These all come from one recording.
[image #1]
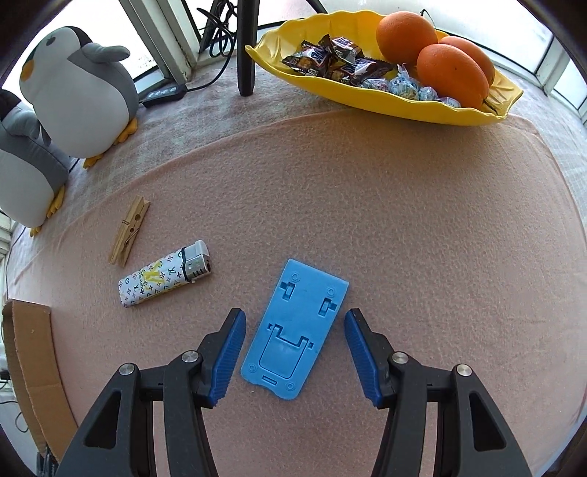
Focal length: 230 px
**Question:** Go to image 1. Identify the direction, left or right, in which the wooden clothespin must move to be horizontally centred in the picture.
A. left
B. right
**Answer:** B

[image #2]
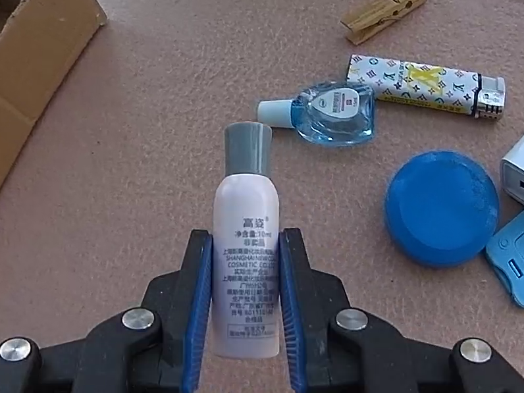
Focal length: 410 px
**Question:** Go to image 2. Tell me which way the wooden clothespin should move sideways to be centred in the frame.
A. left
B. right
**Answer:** A

